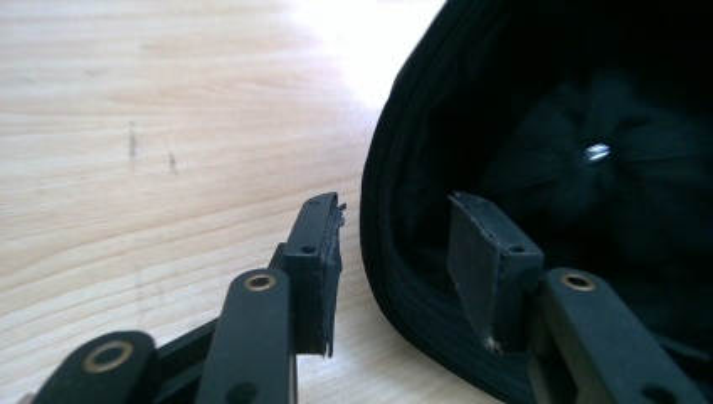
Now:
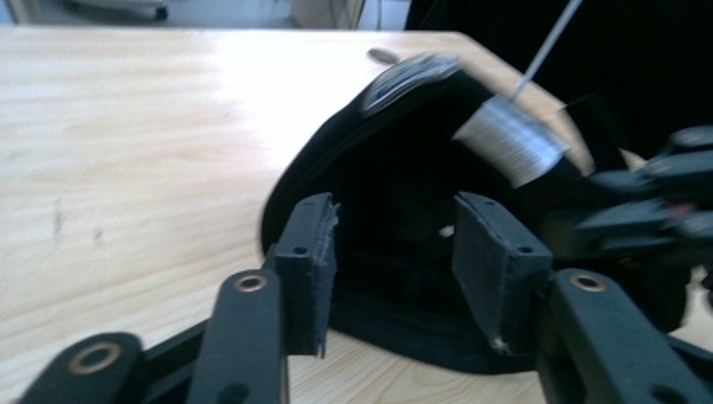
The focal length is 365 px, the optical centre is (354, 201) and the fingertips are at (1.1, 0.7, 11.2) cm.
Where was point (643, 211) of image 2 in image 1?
out of view
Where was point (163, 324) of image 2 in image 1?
[236, 267]
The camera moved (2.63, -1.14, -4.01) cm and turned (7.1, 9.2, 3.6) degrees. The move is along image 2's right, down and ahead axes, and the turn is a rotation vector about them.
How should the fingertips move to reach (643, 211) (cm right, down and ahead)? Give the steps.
In image 1: out of view, so can't triangulate
Depth by eye ~ 13.0 cm
Right of the camera = (x - centre x) * depth / focal length = (643 - 354) * 13.0 / 365 = 10.3 cm
Down from the camera = (y - centre y) * depth / focal length = (211 - 201) * 13.0 / 365 = 0.4 cm
From the fingertips = (right, down, depth) - fingertips = (10.3, 0.4, 13.0) - (1.1, 0.7, 11.2) = (9.2, -0.3, 1.8) cm
Is that point where the fingertips would close? no
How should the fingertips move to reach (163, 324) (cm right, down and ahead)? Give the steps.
In image 1: (236, 267)
Lens distortion: small
Without the rotation = (236, 267) rotated by (-7.1, -9.2, -3.6) degrees = (168, 332)
Parallax in y = 332 - 324 = 8 px, too small to triangulate
Depth by eye ~ 20.3 cm
Right of the camera = (x - centre x) * depth / focal length = (163 - 354) * 20.3 / 365 = -10.6 cm
Down from the camera = (y - centre y) * depth / focal length = (324 - 201) * 20.3 / 365 = 6.8 cm
From the fingertips = (right, down, depth) - fingertips = (-10.6, 6.8, 20.3) - (1.1, 0.7, 11.2) = (-11.7, 6.1, 9.1) cm
Is that point where the fingertips would close? no
